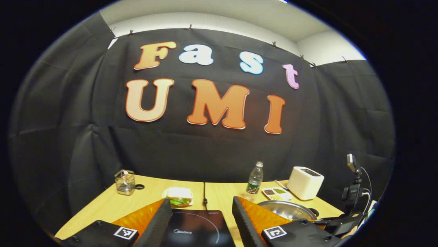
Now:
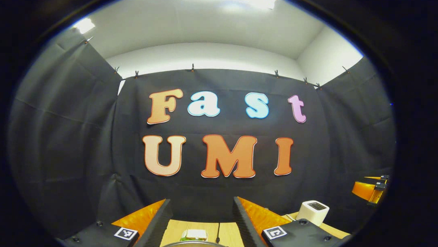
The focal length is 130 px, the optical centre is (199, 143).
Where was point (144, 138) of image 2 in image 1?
[128, 83]
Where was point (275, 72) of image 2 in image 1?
[273, 43]
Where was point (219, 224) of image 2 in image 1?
[204, 184]
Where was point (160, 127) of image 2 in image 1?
[147, 73]
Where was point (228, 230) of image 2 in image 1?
[215, 191]
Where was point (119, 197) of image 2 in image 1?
[94, 152]
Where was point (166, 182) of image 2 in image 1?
[147, 129]
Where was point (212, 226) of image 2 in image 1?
[197, 184]
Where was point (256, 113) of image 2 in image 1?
[250, 68]
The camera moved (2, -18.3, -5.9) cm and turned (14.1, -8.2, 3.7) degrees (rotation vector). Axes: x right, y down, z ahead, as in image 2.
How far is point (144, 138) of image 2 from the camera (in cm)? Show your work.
In image 1: (128, 83)
Lens distortion: too large to triangulate
Estimated depth ≈ 88.0 cm
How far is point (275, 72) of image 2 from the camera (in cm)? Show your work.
In image 1: (273, 43)
Lens distortion: too large to triangulate
Estimated depth ≈ 91.5 cm
